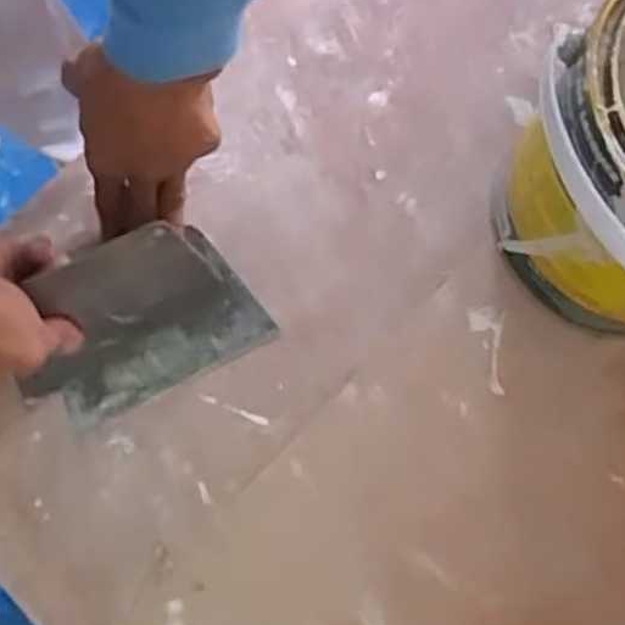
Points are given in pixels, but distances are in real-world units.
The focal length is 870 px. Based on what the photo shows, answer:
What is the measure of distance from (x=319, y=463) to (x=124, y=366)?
13.9 centimetres

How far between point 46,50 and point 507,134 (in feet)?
1.758

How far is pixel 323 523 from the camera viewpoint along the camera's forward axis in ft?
1.832

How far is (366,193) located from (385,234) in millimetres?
32

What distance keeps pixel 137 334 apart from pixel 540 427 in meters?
0.264

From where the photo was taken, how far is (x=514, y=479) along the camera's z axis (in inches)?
22.20

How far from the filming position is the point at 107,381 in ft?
1.855

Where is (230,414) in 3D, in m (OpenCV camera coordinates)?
(-0.052, 0.063, 0.567)

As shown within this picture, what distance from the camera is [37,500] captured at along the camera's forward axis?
0.551 meters

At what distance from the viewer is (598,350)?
1.904 ft

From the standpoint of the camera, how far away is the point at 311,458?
22.21 inches

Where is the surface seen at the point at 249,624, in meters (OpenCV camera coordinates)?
(-0.038, 0.183, 0.545)

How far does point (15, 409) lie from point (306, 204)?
0.231 m

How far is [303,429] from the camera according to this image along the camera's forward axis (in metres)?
0.568

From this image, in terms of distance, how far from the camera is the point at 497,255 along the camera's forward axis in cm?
58.8

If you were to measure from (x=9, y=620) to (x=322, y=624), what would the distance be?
2.524 feet

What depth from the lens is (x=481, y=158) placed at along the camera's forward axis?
59.3 centimetres

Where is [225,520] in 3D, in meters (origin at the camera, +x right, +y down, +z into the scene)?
(-0.054, 0.126, 0.556)
